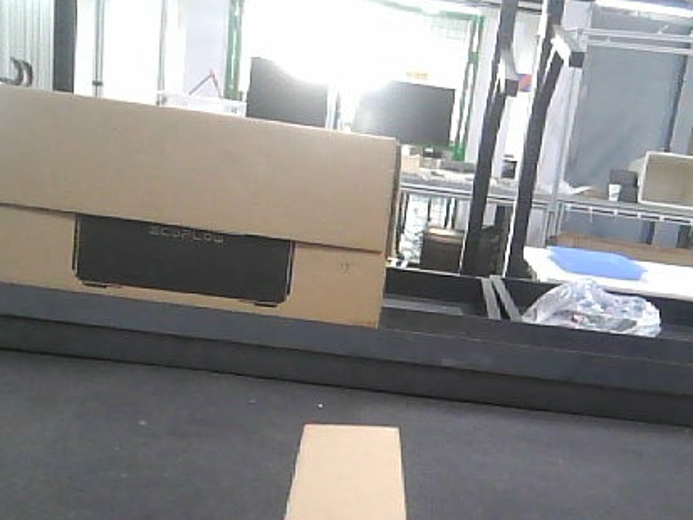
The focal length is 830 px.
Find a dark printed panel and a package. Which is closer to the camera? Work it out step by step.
Dark printed panel: pixel (185, 260), depth ≈ 97.8 cm
Package: pixel (351, 485), depth ≈ 38.0 cm
Compare the depths: 38.0 < 97.8
Closer to the camera: package
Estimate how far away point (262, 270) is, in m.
0.986
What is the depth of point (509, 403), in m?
1.013
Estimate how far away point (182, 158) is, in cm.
94.2
